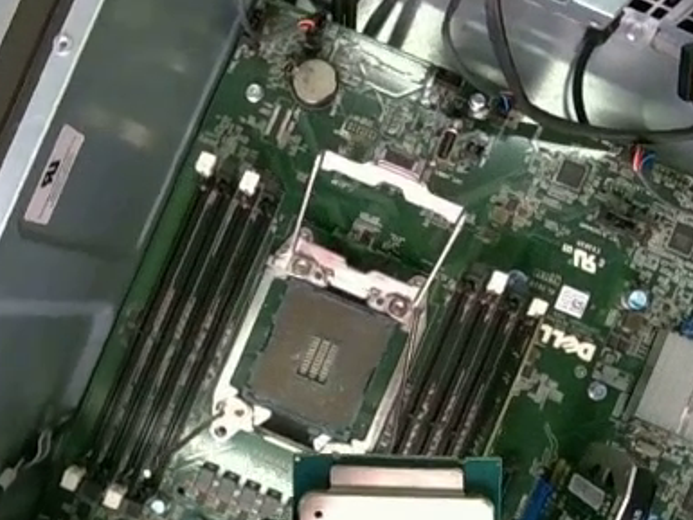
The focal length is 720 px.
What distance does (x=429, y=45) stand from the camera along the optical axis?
13.49 inches

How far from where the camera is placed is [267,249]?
0.321m

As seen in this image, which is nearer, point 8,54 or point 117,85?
point 8,54

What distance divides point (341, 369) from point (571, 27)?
0.195 m

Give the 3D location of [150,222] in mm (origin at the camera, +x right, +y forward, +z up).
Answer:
(-87, 317, 17)

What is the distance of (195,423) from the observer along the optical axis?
31.7 centimetres

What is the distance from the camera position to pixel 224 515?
12.34 inches

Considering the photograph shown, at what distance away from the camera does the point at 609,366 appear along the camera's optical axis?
31.9 cm

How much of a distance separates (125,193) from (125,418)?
104 millimetres

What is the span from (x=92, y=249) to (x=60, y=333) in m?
0.036

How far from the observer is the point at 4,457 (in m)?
0.268

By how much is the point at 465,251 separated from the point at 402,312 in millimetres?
41

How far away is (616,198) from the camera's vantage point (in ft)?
1.065

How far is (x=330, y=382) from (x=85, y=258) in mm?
117

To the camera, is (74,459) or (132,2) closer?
(132,2)

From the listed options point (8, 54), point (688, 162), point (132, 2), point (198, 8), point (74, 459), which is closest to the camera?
point (8, 54)

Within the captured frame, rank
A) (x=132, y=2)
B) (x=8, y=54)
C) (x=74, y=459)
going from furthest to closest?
1. (x=74, y=459)
2. (x=132, y=2)
3. (x=8, y=54)

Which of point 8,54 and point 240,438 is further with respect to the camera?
point 240,438

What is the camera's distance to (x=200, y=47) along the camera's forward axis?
0.291 meters

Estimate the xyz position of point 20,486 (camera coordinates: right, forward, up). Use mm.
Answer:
(-136, 291, -94)

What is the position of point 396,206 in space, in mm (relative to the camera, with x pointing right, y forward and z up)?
(23, 324, 24)

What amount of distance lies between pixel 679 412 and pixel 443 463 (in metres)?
0.200

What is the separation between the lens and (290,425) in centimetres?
31.5
